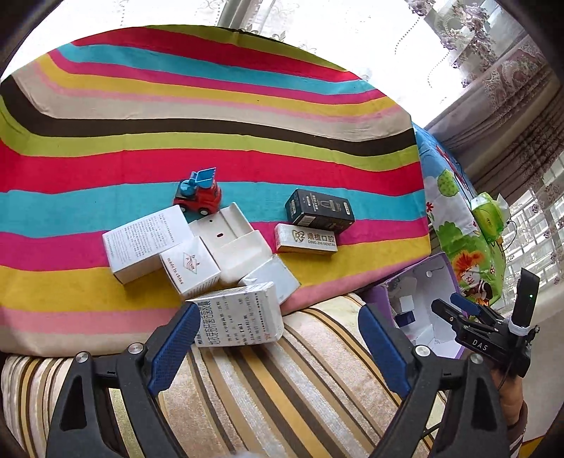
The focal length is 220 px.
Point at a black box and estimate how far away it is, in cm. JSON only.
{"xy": [319, 211], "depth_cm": 26.0}
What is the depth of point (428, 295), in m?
0.478
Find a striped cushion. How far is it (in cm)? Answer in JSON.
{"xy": [289, 395], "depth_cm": 13.0}
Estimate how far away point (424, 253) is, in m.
0.402
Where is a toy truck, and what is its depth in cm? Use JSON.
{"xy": [199, 196], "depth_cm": 22.0}
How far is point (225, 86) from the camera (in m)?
0.392
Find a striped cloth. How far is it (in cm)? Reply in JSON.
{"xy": [212, 106], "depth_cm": 34.8}
